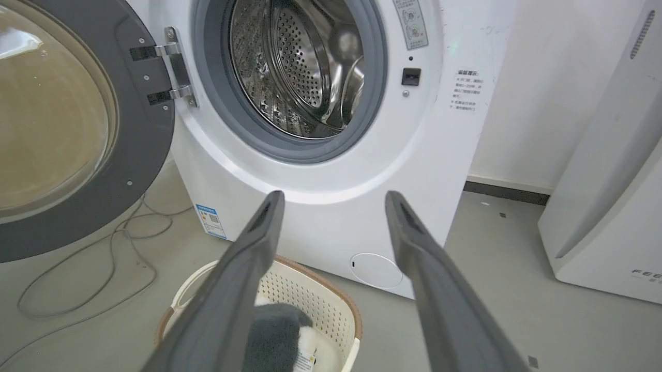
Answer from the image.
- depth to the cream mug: cream mug not found
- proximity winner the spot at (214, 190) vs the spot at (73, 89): the spot at (73, 89)
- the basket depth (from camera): 44.8 cm
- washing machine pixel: (310, 221)
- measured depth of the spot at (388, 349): 49.9 cm
